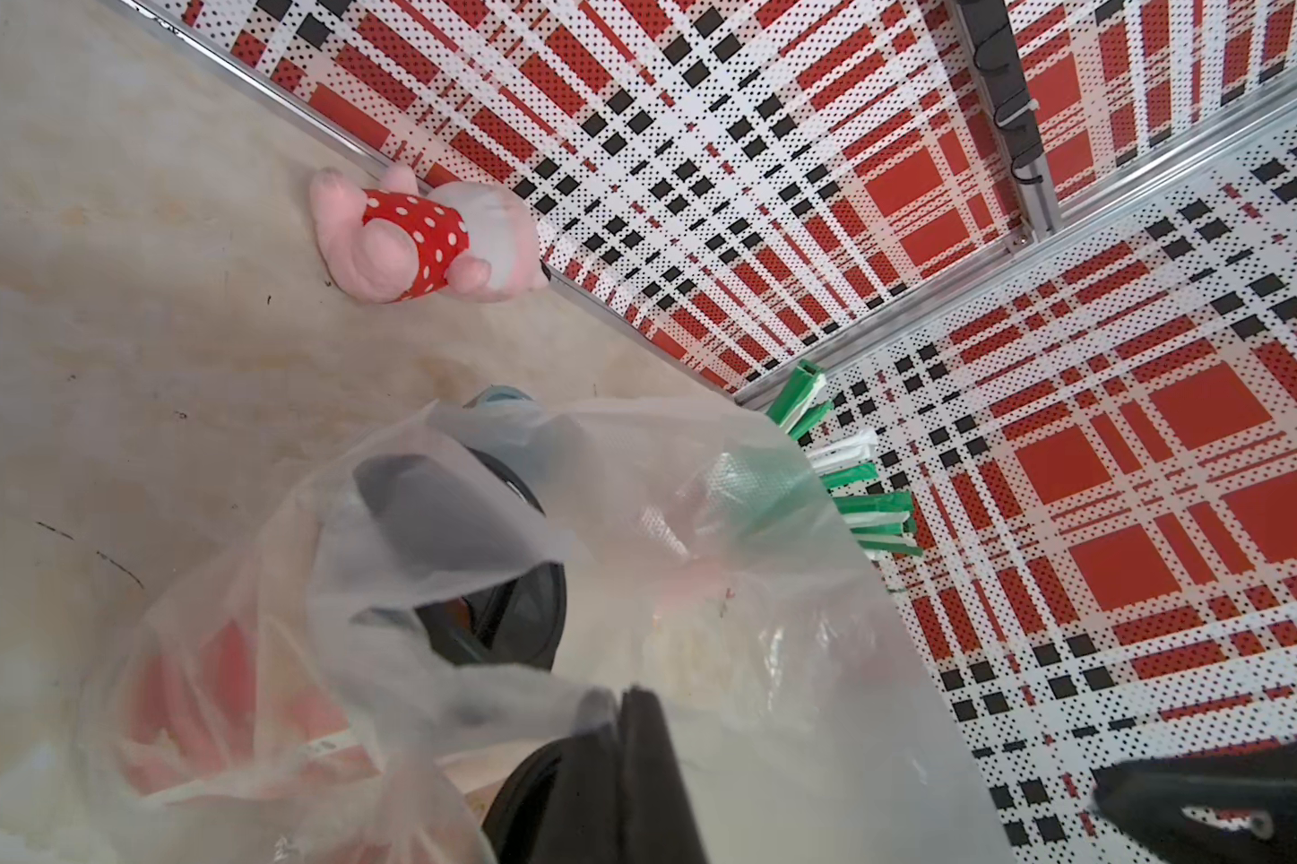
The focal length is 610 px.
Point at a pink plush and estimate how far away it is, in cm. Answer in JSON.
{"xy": [404, 243], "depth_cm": 38.4}
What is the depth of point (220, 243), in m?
0.37
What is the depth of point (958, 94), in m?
0.60
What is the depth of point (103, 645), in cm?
24.7
